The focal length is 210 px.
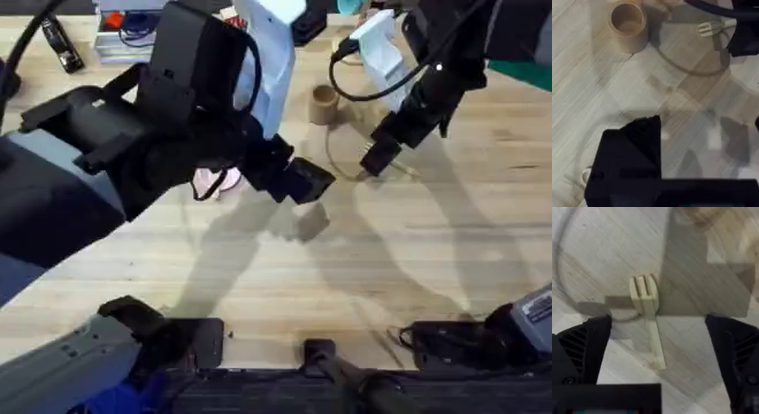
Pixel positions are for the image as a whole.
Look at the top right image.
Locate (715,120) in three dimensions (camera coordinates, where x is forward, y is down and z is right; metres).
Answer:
(0.330, 0.027, 0.096)

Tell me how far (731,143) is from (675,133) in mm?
90

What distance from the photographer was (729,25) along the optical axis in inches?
14.02

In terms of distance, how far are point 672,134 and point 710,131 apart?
60 millimetres

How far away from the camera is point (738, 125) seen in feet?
1.080

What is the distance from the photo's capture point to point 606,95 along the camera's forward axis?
13.20 inches

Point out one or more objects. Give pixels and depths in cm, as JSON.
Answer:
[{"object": "tan cylindrical container", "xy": [628, 25], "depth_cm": 33.8}]

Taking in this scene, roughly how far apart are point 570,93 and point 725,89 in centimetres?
24.8

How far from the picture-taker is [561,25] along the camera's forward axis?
35.5cm

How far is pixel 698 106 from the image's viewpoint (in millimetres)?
334

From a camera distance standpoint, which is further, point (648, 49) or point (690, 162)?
point (648, 49)

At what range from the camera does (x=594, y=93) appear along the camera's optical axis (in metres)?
0.335

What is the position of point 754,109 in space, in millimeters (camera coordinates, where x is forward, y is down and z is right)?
(334, 10, 160)

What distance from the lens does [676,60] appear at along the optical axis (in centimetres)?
34.7

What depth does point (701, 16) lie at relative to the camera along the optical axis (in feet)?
1.186

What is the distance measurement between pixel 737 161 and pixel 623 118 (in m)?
0.190

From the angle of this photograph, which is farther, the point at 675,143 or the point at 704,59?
the point at 704,59
